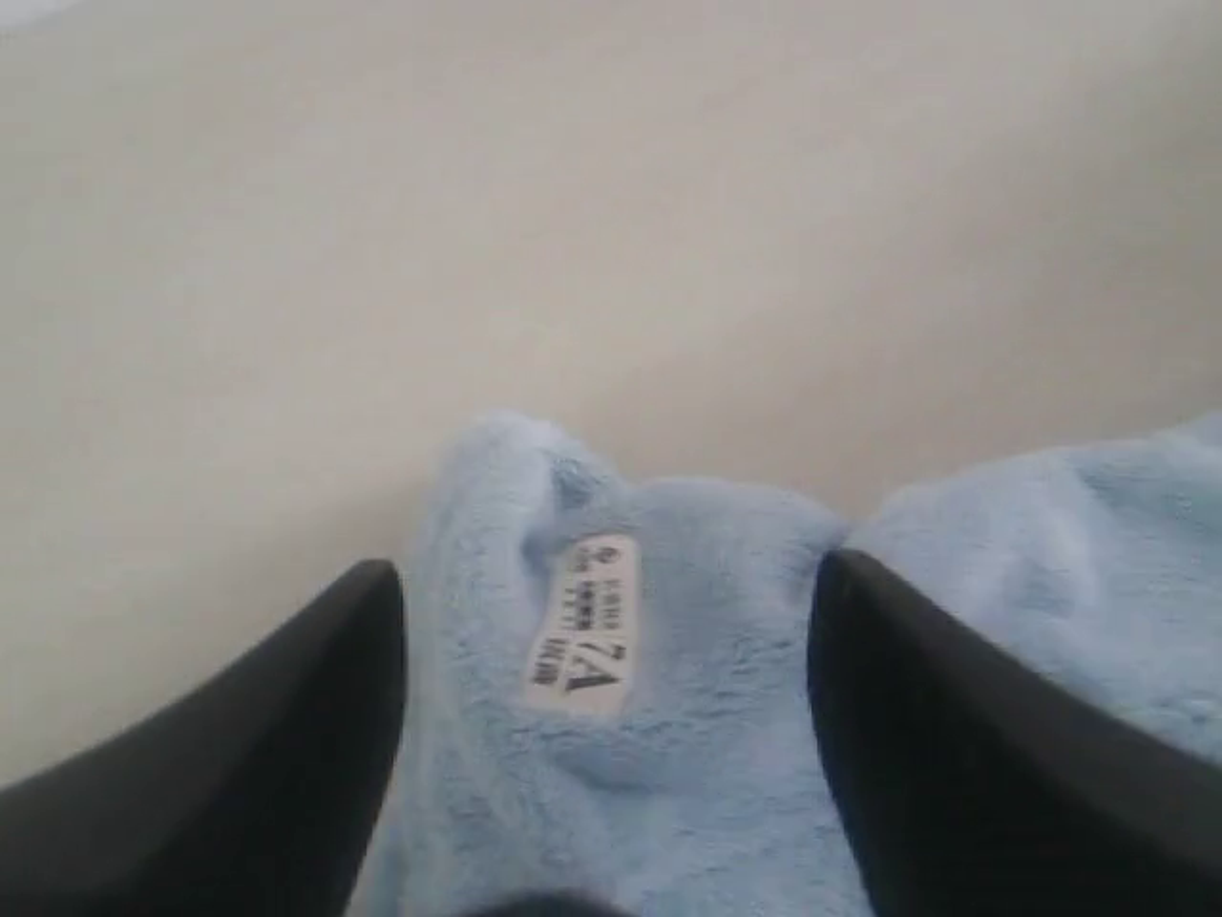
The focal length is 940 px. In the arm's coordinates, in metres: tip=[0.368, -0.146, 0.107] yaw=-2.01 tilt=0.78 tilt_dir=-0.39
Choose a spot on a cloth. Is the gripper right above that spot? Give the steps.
Cloth: pixel (707, 767)
Spot straight below the gripper: (632, 722)
Offset right in the image: about 0.015 m
Offset up in the image: about -0.008 m
Image right, in the arm's axes = (cos(yaw), sin(yaw)) = (cos(-2.01), sin(-2.01)) = (-0.425, -0.905)
Image up, in the arm's axes = (-sin(yaw), cos(yaw)) = (0.905, -0.425)
Move = offset right * image right + offset up * image up = 0.015 * (-0.425, -0.905) + (-0.008) * (0.905, -0.425) = (-0.014, -0.010) m
Target = tip + move = (0.368, -0.146) + (-0.014, -0.010) = (0.354, -0.156) m
Length of the move = sqrt((-0.014)^2 + (-0.010)^2) = 0.017 m
Lined up (within 0.02 m)? 0.017 < 0.02, so yes
